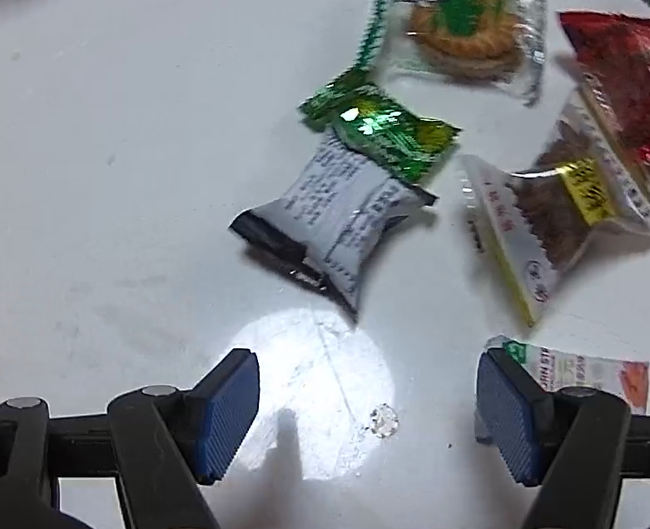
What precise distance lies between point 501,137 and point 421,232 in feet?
0.18

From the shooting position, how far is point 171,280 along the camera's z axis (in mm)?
228

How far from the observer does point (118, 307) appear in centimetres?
22.4

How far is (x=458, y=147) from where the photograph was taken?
243 mm

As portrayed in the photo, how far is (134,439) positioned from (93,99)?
0.21m

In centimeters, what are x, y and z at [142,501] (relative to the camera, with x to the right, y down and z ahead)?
(-2.4, 3.1, 7.4)

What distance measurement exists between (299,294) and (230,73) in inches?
4.24

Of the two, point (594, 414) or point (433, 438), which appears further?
point (433, 438)

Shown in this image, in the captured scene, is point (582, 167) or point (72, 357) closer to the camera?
point (582, 167)

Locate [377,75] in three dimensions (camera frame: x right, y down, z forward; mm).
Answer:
(22, -81, 259)

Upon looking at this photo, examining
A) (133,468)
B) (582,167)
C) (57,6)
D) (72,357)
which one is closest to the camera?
(133,468)

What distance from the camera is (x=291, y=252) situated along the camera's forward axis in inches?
8.32

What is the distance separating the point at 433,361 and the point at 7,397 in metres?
0.16

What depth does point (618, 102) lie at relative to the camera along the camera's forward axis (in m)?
0.23

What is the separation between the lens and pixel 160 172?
9.65 inches

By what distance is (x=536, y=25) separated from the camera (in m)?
0.25

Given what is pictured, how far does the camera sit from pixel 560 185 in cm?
19.2

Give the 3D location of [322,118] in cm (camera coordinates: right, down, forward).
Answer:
(-0.1, -5.7, 24.1)

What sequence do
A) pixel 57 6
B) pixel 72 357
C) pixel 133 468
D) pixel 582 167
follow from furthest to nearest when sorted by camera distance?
pixel 57 6 → pixel 72 357 → pixel 582 167 → pixel 133 468

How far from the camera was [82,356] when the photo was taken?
0.22 metres

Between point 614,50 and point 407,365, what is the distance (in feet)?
0.49

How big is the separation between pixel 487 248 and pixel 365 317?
49mm
